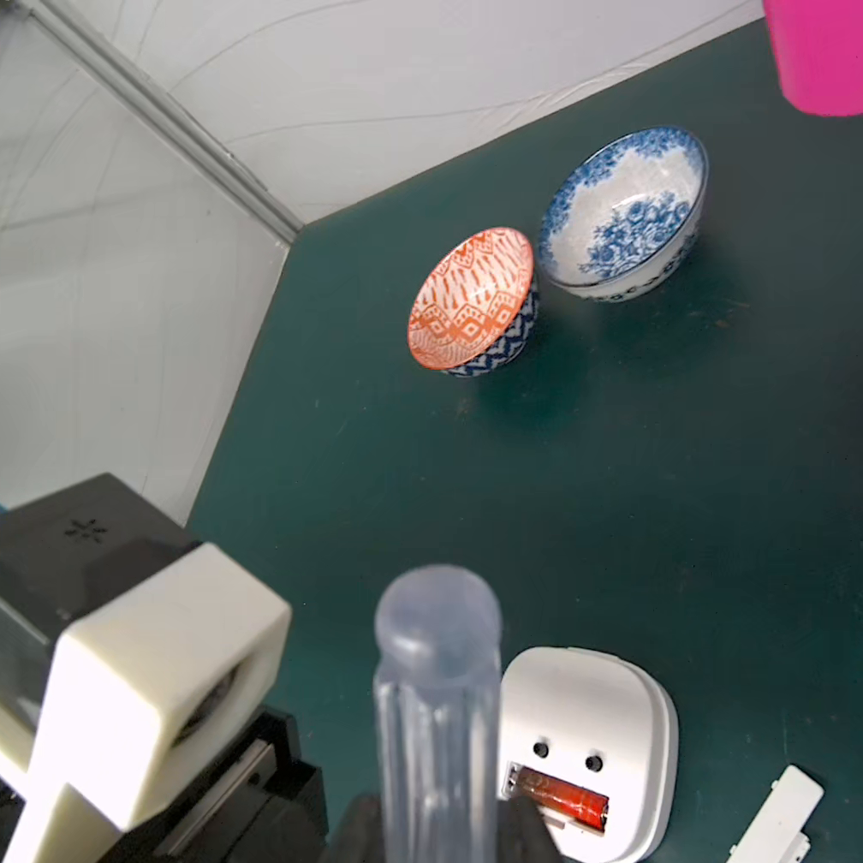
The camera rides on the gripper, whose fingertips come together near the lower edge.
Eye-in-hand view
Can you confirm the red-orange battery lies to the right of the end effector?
Yes.
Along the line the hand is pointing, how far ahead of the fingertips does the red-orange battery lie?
0.137 meters.
